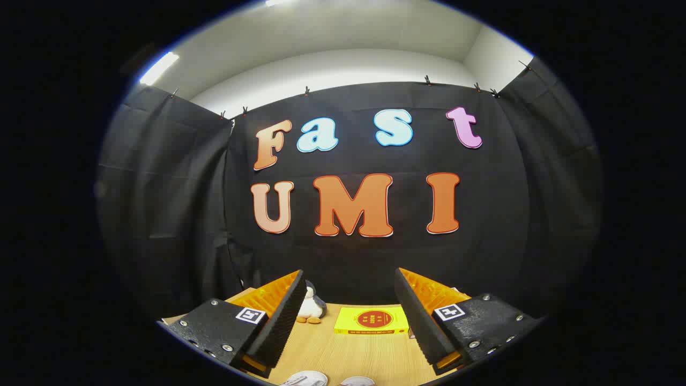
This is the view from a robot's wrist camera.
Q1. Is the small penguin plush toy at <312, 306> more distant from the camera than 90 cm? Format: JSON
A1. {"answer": false}

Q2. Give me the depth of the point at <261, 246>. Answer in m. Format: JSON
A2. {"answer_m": 0.940}

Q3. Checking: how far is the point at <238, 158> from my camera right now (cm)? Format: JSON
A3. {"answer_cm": 105.4}

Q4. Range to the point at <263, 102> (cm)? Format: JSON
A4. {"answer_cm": 110.3}

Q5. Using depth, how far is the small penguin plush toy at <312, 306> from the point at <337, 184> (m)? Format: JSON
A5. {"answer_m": 0.622}

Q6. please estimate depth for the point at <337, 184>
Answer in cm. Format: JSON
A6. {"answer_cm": 82.7}

